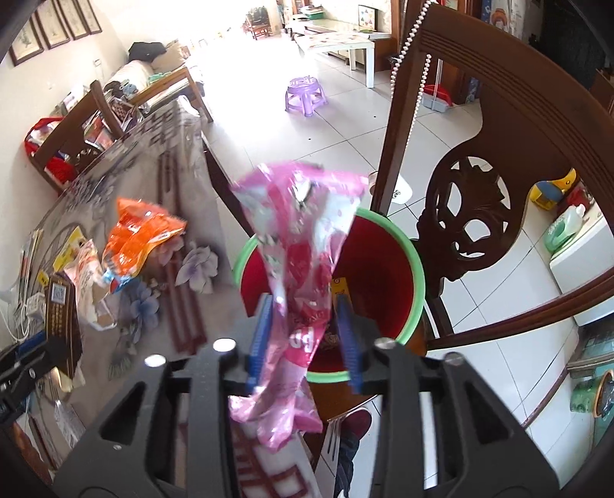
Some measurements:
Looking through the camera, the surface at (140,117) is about 52 inches away.
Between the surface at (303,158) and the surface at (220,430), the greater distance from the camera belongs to the surface at (303,158).
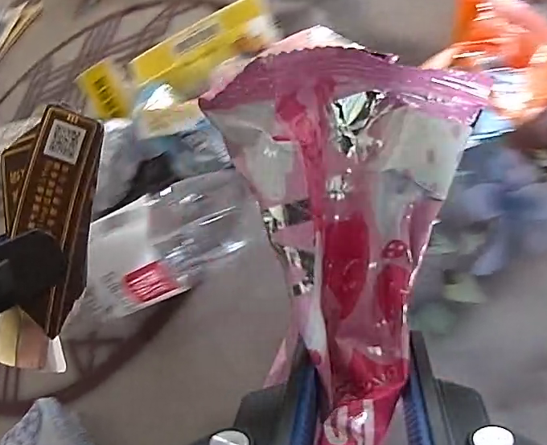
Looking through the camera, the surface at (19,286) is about 5 inches away.
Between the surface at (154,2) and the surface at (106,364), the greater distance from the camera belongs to the surface at (154,2).
